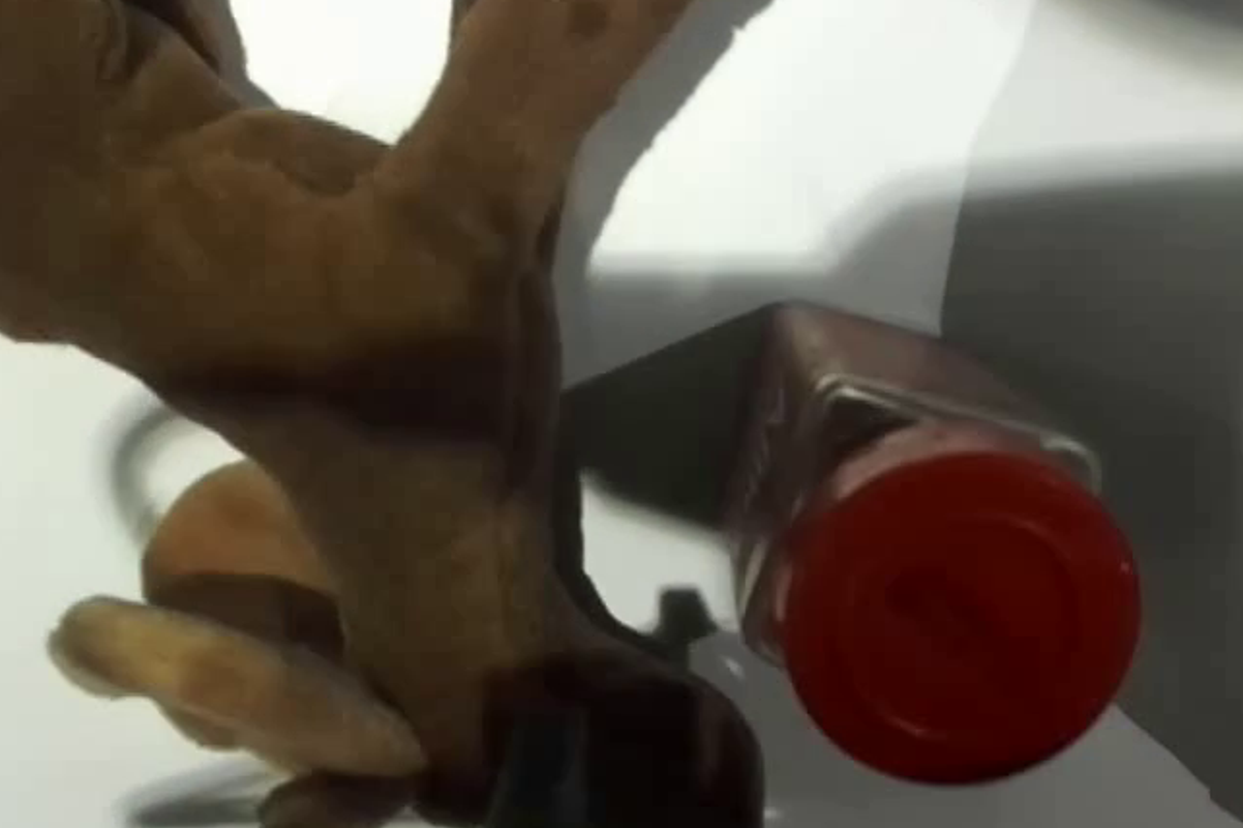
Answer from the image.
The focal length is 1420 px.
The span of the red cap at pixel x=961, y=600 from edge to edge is 42 millimetres.
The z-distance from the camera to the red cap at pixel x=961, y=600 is 167 millimetres.
